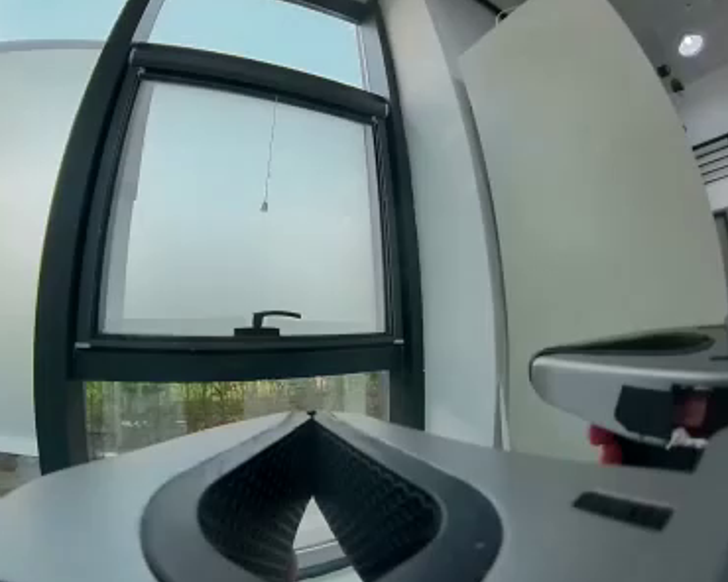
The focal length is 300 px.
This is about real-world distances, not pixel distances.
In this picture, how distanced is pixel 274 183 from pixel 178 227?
30.9cm

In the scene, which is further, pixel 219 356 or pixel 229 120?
pixel 229 120

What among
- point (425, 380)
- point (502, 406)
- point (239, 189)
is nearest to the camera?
point (502, 406)

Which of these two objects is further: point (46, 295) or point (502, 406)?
point (502, 406)

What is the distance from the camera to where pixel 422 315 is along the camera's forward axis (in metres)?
0.897

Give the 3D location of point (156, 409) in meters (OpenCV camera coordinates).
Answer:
(-0.496, 0.303, 0.593)

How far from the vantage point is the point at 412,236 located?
3.017ft

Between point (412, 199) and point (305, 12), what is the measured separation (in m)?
0.989

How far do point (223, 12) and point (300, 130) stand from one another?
0.610 meters

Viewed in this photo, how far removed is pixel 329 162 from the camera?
0.929m

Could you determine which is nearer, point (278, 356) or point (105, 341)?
point (105, 341)

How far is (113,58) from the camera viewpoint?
476mm

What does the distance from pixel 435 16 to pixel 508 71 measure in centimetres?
47.7

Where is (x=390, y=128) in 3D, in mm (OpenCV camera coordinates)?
(107, -564, 966)

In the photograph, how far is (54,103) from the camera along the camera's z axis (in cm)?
44.7

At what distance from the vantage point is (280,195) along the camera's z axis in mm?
821

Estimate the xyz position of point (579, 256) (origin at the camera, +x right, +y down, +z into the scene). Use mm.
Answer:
(410, -60, 518)

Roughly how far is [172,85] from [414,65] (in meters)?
0.819

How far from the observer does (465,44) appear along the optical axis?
853 mm

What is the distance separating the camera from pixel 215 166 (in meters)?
0.722

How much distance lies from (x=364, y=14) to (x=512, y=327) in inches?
57.67

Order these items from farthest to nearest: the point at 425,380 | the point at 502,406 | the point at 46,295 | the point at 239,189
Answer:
the point at 425,380 > the point at 239,189 > the point at 502,406 > the point at 46,295

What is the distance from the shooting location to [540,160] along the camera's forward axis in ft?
1.892
